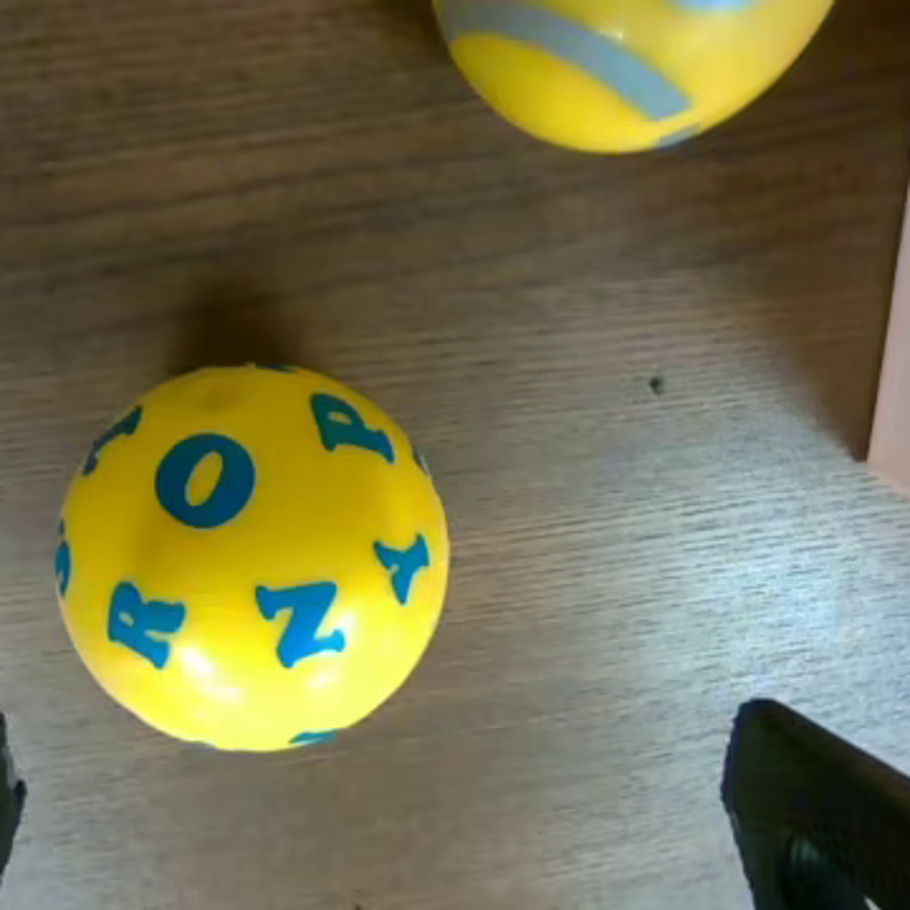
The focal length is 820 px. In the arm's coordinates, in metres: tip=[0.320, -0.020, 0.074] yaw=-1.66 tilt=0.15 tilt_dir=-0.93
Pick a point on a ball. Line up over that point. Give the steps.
Ball: at (256, 539)
Going straight down, the gripper lands at: (352, 626)
Gap right in the picture: about -0.013 m
Gap up in the picture: about 0.013 m
Picture right, in the arm's axes = (cos(yaw), sin(yaw)) = (cos(-1.66), sin(-1.66)) = (-0.089, -0.996)
Picture up, in the arm's axes = (-sin(yaw), cos(yaw)) = (0.996, -0.089)
Move = gap right * picture right + gap up * picture up = -0.013 * (-0.089, -0.996) + 0.013 * (0.996, -0.089) = (0.014, 0.012) m
Target = tip + move = (0.320, -0.020) + (0.014, 0.012) = (0.334, -0.008) m
Length of the move = sqrt(0.014^2 + 0.012^2) = 0.018 m
Lined up already (within 0.02 m)? 0.018 < 0.02, so yes
